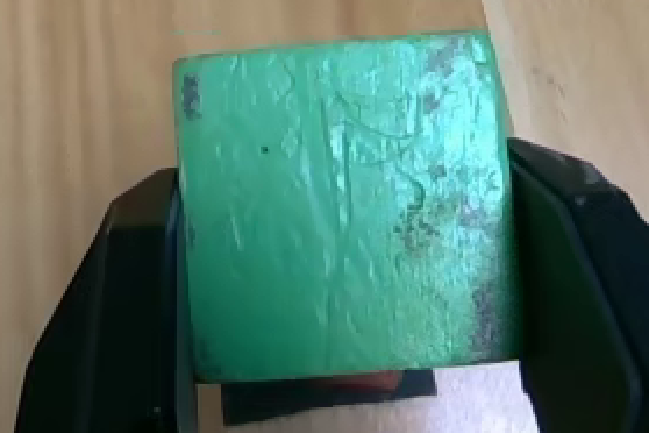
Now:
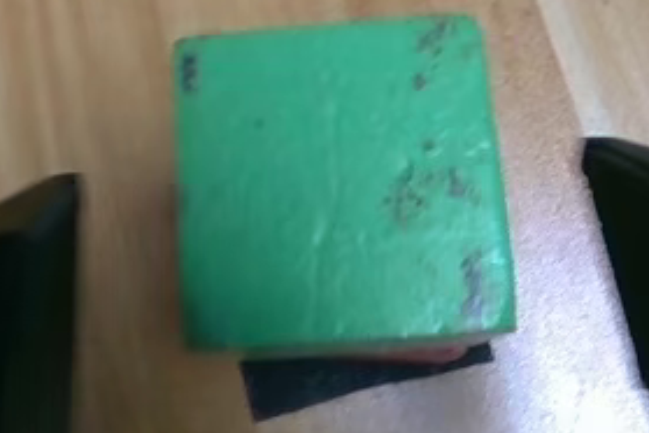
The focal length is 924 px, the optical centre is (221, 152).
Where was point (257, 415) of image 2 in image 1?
[229, 421]
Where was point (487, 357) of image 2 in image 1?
[431, 390]
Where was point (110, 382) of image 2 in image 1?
hidden
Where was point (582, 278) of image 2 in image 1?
hidden
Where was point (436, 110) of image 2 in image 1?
moved
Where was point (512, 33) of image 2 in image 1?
hidden
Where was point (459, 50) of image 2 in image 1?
moved
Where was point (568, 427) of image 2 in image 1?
out of view
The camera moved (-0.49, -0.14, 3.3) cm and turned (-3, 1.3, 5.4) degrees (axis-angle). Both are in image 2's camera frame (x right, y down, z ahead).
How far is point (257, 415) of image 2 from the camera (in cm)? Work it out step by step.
Same point in image 1: (229, 421)
Lens distortion: small
With the camera's turn undone = (229, 421) rotated by (3, -1.3, -5.4) degrees = (231, 368)
Shift in y = 368 - 415 = -47 px
Pixels from centre = 368 - 152 = 216 px
Depth = (focal length * move down - pixels from centre * move ahead) / shift = (924 * (-0.14) - 216 * 3.3) / (-47) = (-129.36 - 712.8) / (-47) = -842.16 / (-47) = 17.9 cm
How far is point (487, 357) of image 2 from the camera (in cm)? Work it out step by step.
Same point in image 1: (431, 390)
Lens distortion: small
With the camera's turn undone = (431, 390) rotated by (3, -1.3, -5.4) degrees = (426, 319)
Shift in x = 426 - 487 = -61 px
Pixels from centre = 426 - 221 = 205 px
Depth = (focal length * move right - pixels from centre * move ahead) / shift = (924 * (-0.49) - 205 * 3.3) / (-61) = (-452.76 - 676.5) / (-61) = -1129.26 / (-61) = 18.5 cm
